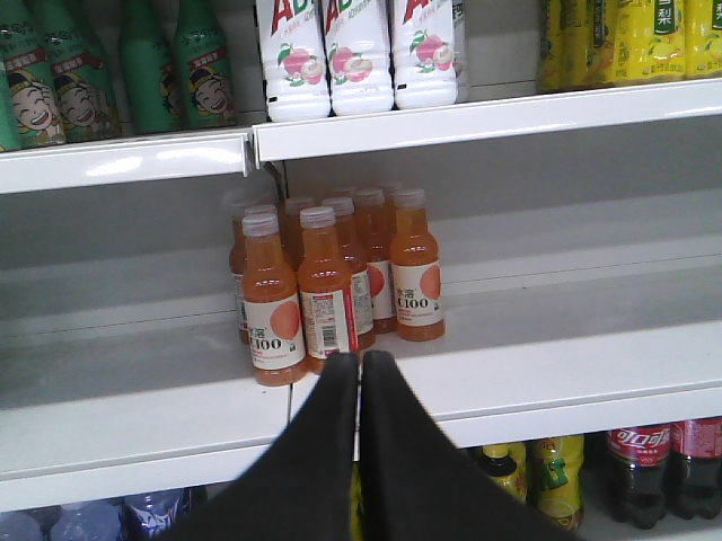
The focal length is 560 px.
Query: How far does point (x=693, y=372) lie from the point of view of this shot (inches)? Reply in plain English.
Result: The camera is separated from point (x=693, y=372) by 23.6 inches.
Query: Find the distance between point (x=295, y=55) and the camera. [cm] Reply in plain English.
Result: In camera coordinates, point (x=295, y=55) has a depth of 53.5 centimetres.
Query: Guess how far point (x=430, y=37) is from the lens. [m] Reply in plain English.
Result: Point (x=430, y=37) sits 0.540 metres from the camera.
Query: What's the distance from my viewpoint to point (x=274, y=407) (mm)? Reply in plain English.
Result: The distance from the camera to point (x=274, y=407) is 608 millimetres.
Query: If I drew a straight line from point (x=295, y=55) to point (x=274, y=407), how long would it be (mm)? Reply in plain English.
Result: distance from point (x=295, y=55) to point (x=274, y=407) is roughly 365 millimetres
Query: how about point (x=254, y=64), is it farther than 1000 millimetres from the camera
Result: No.
